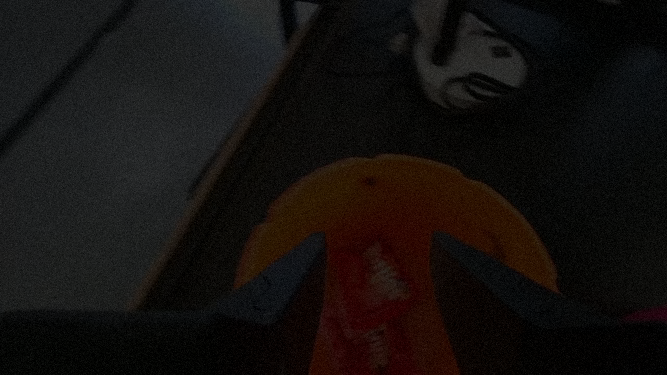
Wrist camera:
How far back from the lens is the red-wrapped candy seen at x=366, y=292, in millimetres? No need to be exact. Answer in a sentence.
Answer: The red-wrapped candy seen at x=366, y=292 sits about 259mm away.
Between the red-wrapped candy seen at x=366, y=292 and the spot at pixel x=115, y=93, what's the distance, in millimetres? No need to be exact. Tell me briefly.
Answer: ~1570mm
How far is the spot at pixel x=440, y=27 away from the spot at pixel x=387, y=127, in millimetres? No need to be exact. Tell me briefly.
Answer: 111mm or so.
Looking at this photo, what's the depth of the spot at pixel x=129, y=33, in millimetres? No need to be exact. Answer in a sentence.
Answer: I'd estimate 1516mm.
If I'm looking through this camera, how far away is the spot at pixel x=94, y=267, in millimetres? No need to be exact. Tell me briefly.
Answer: Roughly 1170mm.
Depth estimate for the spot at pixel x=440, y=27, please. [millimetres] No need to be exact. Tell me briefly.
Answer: Somewhere near 334mm.
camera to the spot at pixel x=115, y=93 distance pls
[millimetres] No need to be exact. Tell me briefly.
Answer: About 1407mm from the camera.
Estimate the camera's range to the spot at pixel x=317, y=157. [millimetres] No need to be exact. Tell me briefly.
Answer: Close to 360mm.
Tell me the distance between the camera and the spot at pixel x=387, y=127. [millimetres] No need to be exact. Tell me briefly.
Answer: 375mm from the camera.
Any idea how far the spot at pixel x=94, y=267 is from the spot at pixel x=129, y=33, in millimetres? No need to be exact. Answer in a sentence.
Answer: They're about 1049mm apart.
